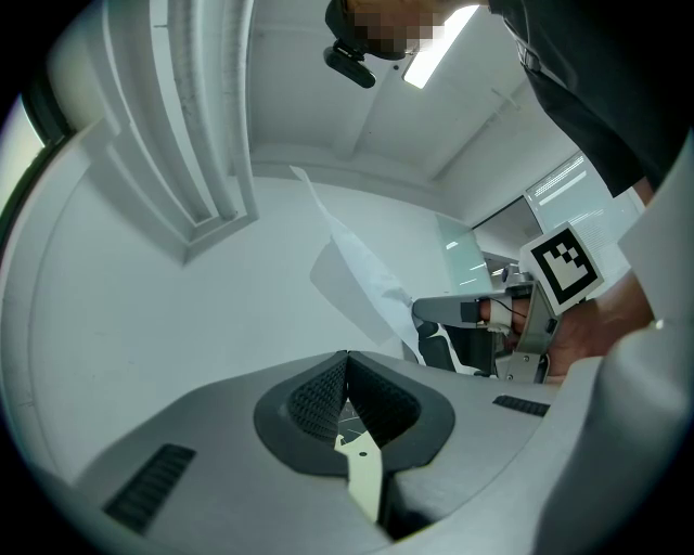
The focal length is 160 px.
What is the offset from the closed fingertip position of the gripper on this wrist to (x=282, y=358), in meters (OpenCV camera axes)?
(-0.434, 0.485, 0.849)

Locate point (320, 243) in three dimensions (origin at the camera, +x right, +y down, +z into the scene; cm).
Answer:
(-22.3, -26.1, 129.8)

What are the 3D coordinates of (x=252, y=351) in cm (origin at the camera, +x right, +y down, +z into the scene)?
(-61.6, 49.1, 91.1)

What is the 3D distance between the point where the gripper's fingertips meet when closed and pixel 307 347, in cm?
105.2

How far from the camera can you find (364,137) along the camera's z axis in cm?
182.4

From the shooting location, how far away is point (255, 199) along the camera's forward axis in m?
1.039

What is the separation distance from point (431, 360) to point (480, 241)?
2.378 metres

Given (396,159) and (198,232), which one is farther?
(396,159)

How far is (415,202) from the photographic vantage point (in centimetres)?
207.8

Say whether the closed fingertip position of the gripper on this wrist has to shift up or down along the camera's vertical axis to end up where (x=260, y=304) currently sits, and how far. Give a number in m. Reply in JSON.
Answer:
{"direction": "down", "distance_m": 0.139}

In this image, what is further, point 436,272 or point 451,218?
point 451,218

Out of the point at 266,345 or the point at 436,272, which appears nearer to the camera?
the point at 266,345

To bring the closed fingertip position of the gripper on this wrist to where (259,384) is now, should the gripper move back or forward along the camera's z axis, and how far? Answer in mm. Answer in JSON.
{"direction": "back", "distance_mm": 45}

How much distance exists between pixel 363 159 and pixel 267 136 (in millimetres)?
1305

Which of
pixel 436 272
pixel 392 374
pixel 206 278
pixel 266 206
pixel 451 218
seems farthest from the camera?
pixel 451 218

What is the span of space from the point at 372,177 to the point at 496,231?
107.60 inches

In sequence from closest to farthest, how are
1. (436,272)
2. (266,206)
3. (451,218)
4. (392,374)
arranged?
(392,374) → (266,206) → (436,272) → (451,218)

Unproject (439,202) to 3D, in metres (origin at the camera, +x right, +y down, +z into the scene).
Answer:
(1.468, -1.181, 2.306)

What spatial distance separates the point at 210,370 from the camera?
78.3 centimetres

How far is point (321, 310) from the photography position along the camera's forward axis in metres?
1.138

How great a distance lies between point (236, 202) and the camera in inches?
46.30

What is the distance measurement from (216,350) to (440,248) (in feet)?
7.526

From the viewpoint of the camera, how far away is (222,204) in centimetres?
97.6

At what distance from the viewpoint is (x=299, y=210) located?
133.4cm

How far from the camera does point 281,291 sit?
1.091 m

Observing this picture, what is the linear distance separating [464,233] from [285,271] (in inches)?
95.04

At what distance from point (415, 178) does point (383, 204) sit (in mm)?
1167
